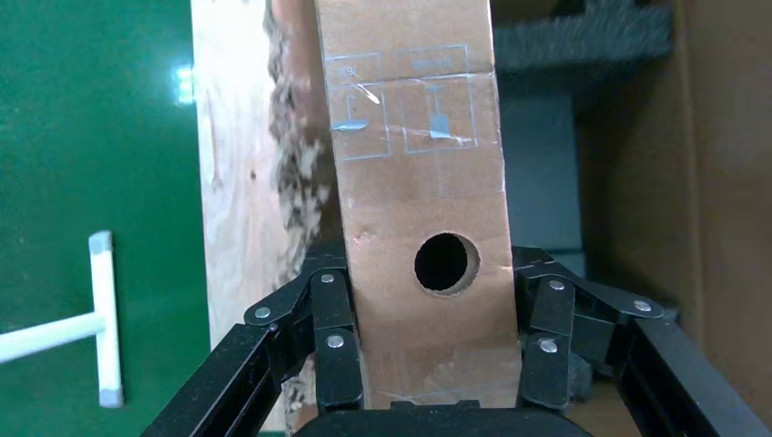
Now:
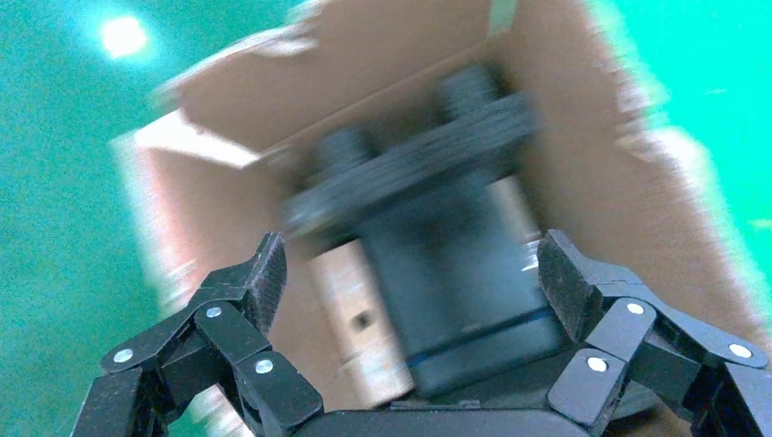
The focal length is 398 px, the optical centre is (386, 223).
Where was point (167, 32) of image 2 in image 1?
out of view
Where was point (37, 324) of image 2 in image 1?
[131, 79]
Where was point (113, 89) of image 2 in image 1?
out of view
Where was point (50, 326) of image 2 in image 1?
[143, 84]
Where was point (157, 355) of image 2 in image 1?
on the gripper
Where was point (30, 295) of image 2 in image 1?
[130, 46]
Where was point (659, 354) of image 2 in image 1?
on the gripper
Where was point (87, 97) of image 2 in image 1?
out of view
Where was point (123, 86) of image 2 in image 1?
out of view
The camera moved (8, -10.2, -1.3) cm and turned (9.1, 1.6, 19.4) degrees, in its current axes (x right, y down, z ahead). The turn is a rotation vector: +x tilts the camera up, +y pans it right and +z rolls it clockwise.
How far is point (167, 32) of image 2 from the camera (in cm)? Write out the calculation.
Same point in image 1: out of view, so can't triangulate
Estimated depth ≈ 44.4 cm
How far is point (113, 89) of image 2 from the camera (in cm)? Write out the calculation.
Same point in image 1: out of view, so can't triangulate
Estimated depth ≈ 44.9 cm
